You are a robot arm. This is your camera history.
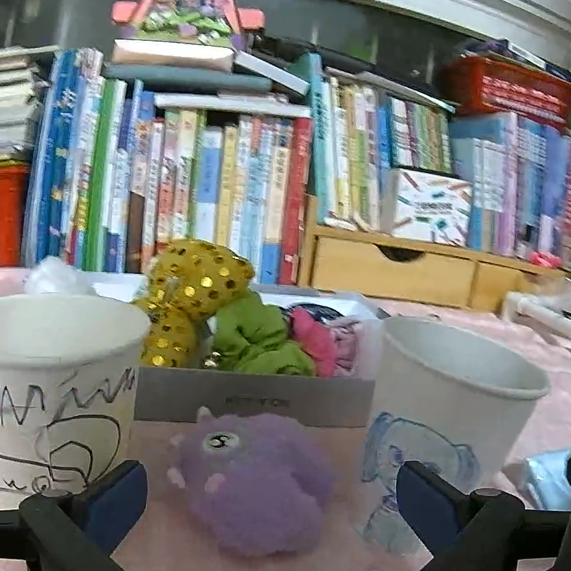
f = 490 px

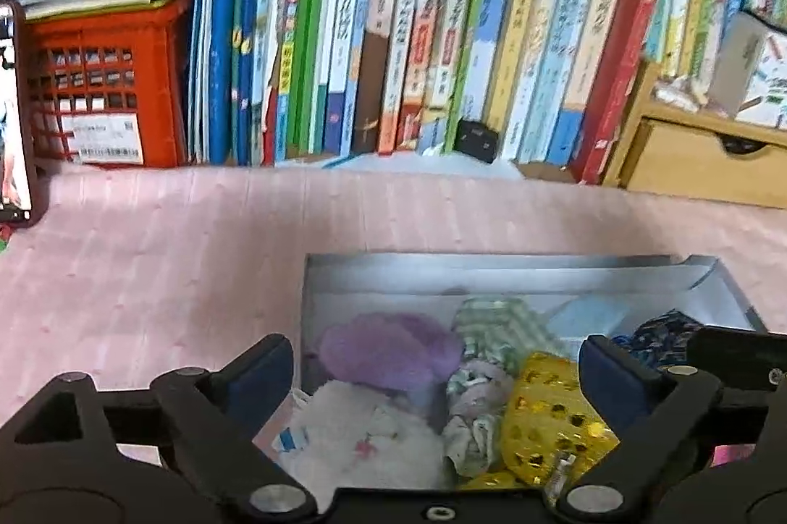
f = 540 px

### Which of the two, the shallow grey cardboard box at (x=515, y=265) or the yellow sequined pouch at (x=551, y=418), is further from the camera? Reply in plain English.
The shallow grey cardboard box, by depth.

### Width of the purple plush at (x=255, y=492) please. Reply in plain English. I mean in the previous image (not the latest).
Somewhere near 6.8 centimetres.

